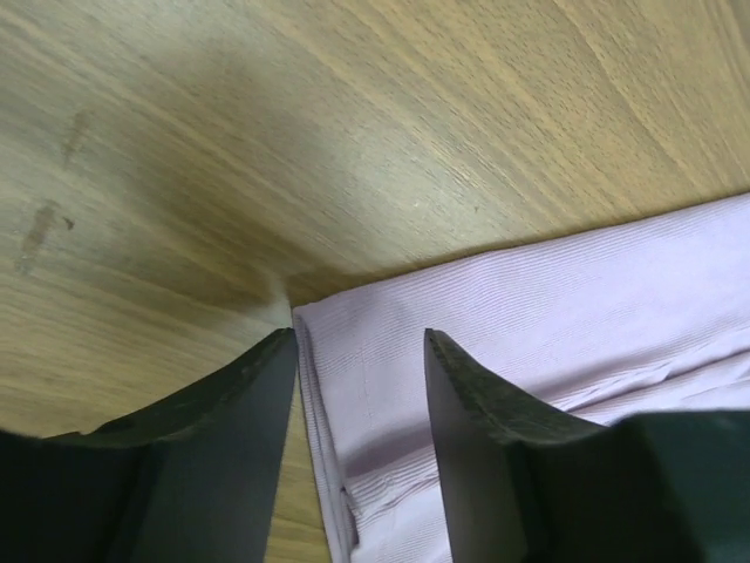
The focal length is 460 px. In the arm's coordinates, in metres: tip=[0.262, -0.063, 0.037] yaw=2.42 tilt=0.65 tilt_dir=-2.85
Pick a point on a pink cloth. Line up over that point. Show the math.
Pink cloth: pixel (618, 321)
Going straight down, the gripper lands at: (336, 309)
Gap right in the picture ≈ 0.148 m
Gap up in the picture ≈ -0.031 m
Picture right, in the arm's axes = (cos(yaw), sin(yaw)) = (cos(2.42), sin(2.42)) = (-0.751, 0.661)
Picture up, in the arm's axes = (-sin(yaw), cos(yaw)) = (-0.661, -0.751)
Move = gap right * picture right + gap up * picture up = 0.148 * (-0.751, 0.661) + (-0.031) * (-0.661, -0.751) = (-0.091, 0.121) m
New position = tip + move = (0.262, -0.063) + (-0.091, 0.121) = (0.171, 0.058) m
Length of the move = sqrt((-0.091)^2 + 0.121^2) = 0.151 m
Lined up to begin with (within 0.02 m)? 0.151 >= 0.02, so no
